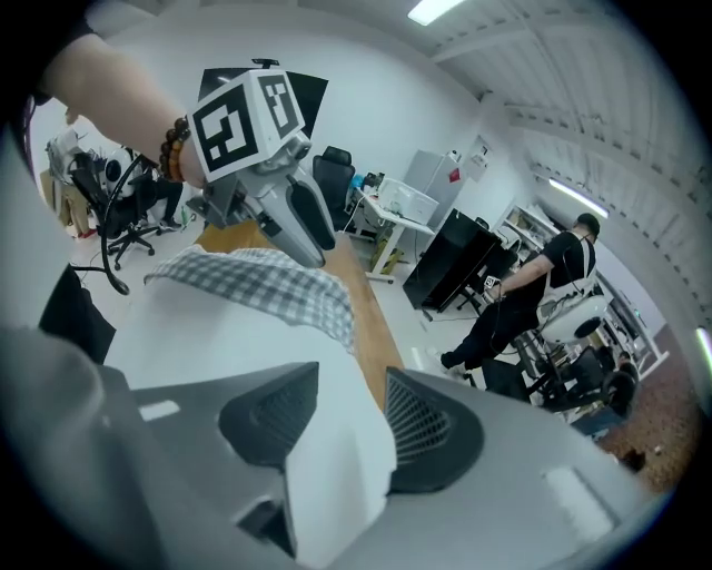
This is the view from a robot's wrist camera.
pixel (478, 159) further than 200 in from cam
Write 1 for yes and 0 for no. 0
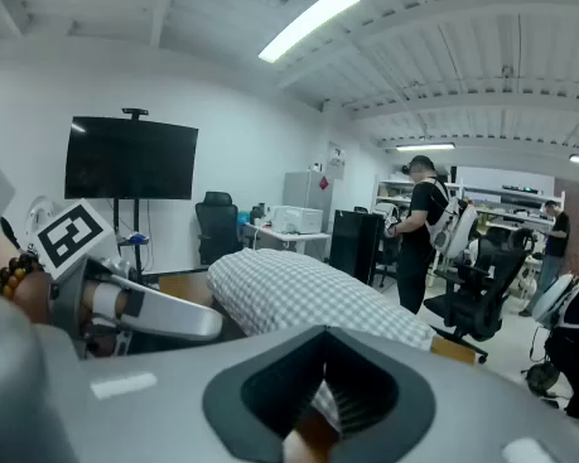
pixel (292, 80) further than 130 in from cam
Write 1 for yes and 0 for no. 0
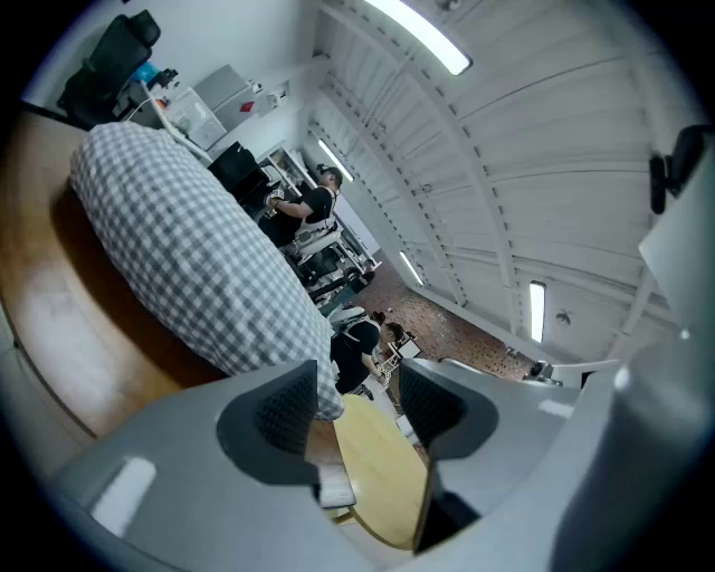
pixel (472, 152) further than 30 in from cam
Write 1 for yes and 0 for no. 1
